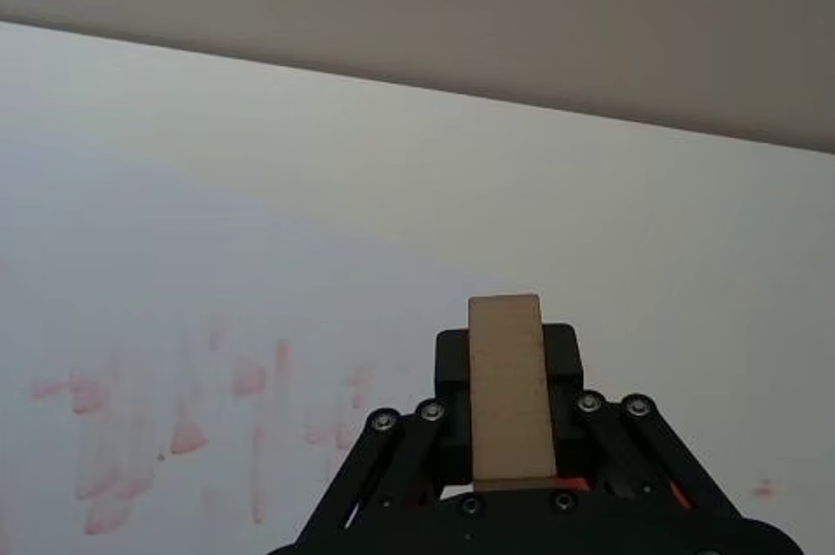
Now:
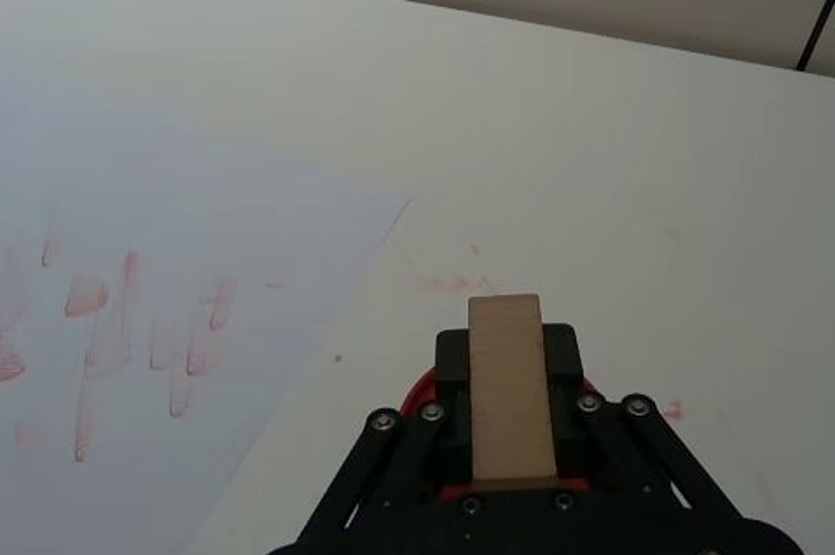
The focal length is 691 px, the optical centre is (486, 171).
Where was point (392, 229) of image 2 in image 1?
hidden
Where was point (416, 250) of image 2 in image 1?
hidden
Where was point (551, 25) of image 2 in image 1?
[629, 119]
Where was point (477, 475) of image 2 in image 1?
on the gripper
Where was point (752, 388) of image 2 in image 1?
out of view
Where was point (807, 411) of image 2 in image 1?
out of view
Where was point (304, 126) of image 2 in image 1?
[417, 220]
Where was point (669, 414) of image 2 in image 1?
[760, 489]
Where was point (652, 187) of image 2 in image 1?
[732, 274]
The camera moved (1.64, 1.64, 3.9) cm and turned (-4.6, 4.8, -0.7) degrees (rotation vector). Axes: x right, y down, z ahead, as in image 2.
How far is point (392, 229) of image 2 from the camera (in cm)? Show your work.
Same point in image 1: hidden, so can't triangulate
Estimated depth ≈ 26.6 cm
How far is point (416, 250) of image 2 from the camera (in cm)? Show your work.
Same point in image 1: hidden, so can't triangulate
Estimated depth ≈ 26.0 cm
